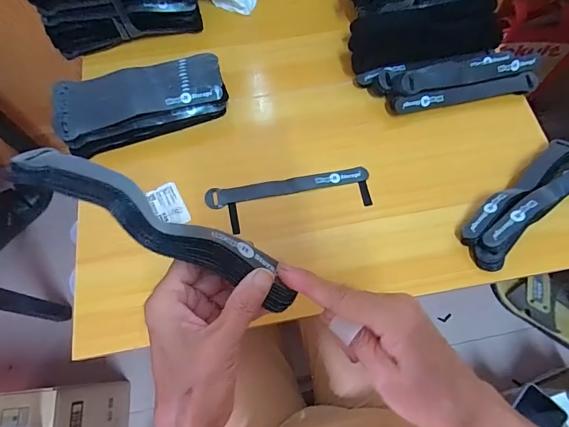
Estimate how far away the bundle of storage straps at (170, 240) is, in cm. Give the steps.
Opposite edges: (19, 154), (296, 294)
Physical size ≈ 19.5 cm
Size in the image = sqrt((296 - 19)^2 + (294 - 154)^2) = 310 px
Focal length ≈ 370 px
Distance from the camera = focal length * physical size / size in the image = 370 * 19.5 / 310 = 23.3 cm
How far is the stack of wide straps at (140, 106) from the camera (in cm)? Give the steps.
Opposite edges: (52, 125), (226, 89)
Physical size ≈ 22.8 cm
Size in the image = sqrt((226 - 52)^2 + (125 - 89)^2) = 178 px
Distance from the camera = focal length * physical size / size in the image = 370 * 22.8 / 178 = 47.4 cm
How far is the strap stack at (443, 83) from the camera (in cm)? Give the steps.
Opposite edges: (372, 94), (540, 67)
Physical size ≈ 22.6 cm
Size in the image = sqrt((540 - 372)^2 + (94 - 67)^2) = 170 px
Distance from the camera = focal length * physical size / size in the image = 370 * 22.6 / 170 = 49.2 cm
